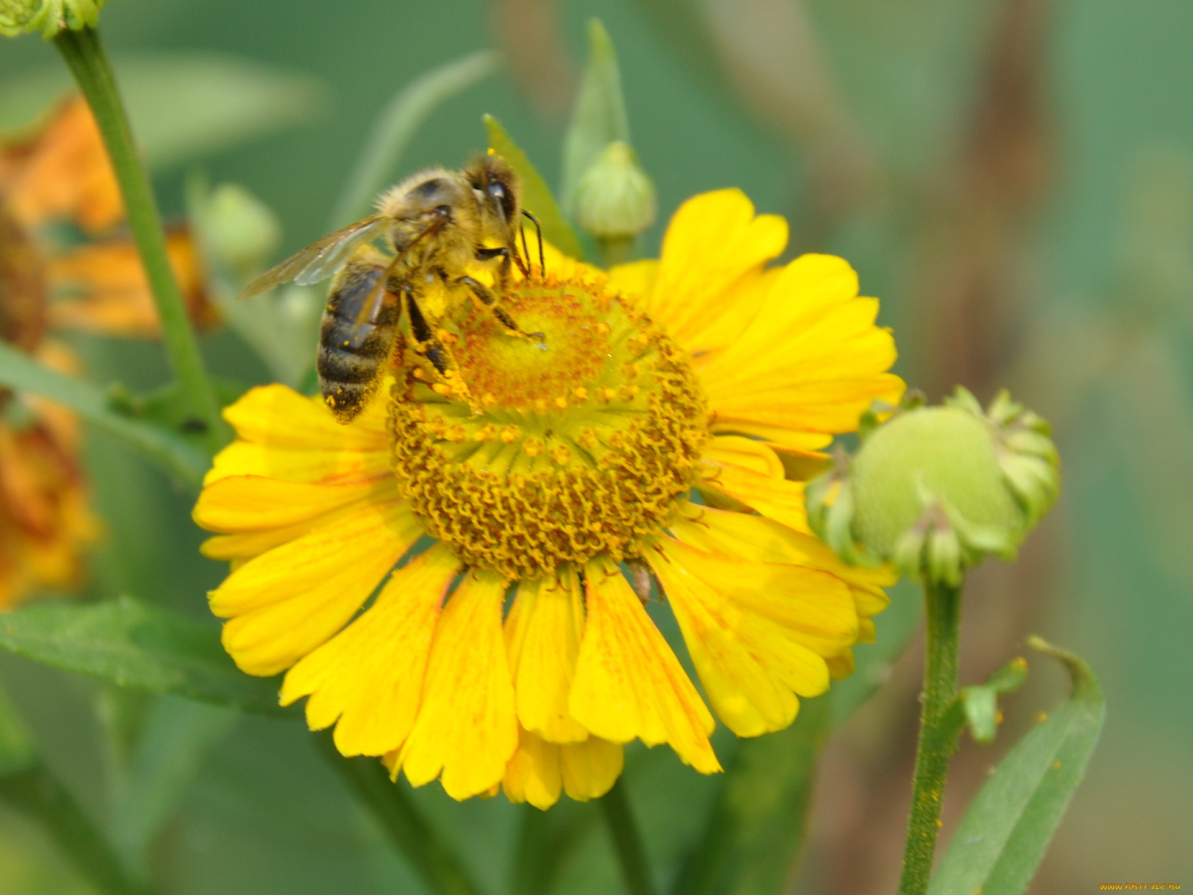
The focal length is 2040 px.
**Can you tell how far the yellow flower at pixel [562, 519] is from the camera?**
Roughly 10.5 cm from the viewpoint.

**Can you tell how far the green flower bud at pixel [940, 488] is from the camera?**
Roughly 8.9 cm from the viewpoint.

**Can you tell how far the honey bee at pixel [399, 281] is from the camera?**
Roughly 11.3 cm from the viewpoint.

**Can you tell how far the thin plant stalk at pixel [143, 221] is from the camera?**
Roughly 10.4 cm from the viewpoint.

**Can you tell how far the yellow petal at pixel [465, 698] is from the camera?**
Roughly 10.0 cm from the viewpoint.

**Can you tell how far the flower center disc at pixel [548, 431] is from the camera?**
Roughly 10.8 cm from the viewpoint.

